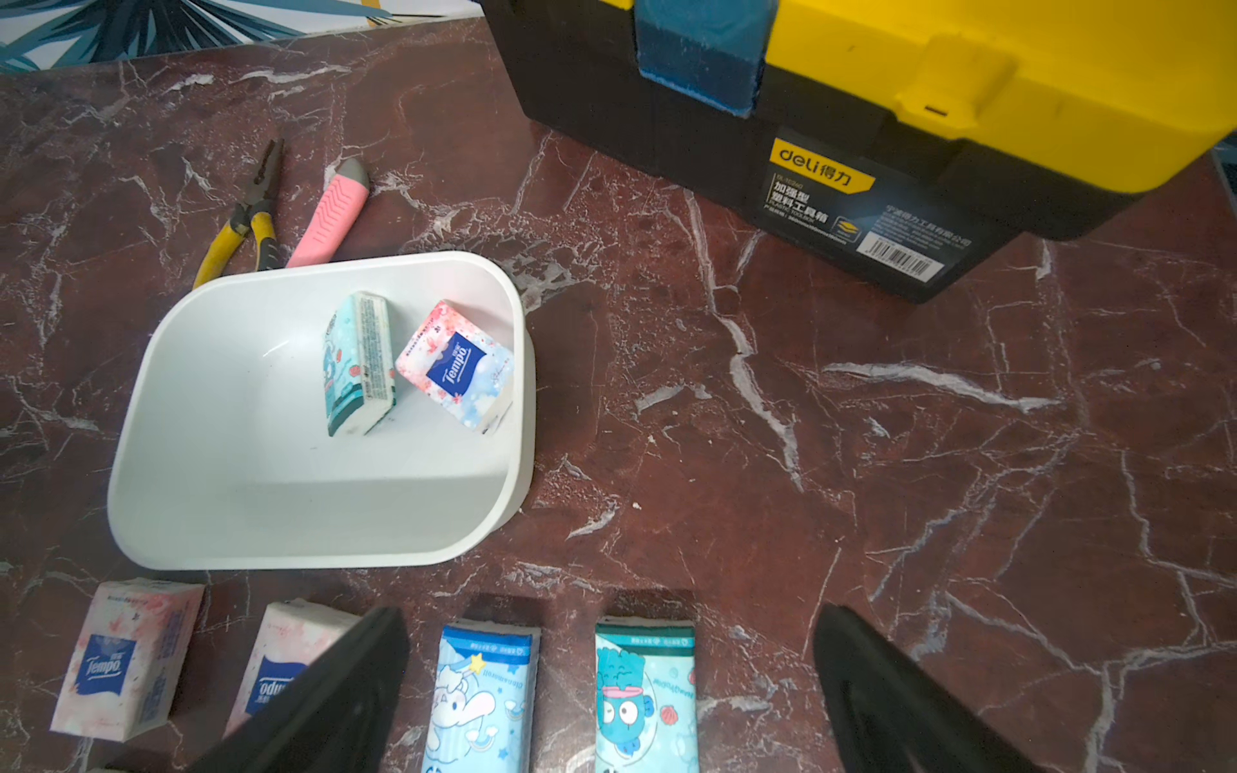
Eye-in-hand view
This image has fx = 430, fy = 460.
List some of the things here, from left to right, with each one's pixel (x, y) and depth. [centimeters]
- tissue pack: [121, 679], 25.6 cm
- white plastic tray: [226, 458], 30.6 cm
- yellow pliers: [253, 213], 35.8 cm
- tissue pack: [291, 635], 24.9 cm
- pink utility knife: [347, 192], 34.9 cm
- tissue pack: [358, 372], 26.4 cm
- tissue pack: [460, 366], 27.6 cm
- tissue pack: [481, 712], 22.7 cm
- tissue pack: [645, 694], 22.0 cm
- yellow black toolbox: [901, 144], 18.3 cm

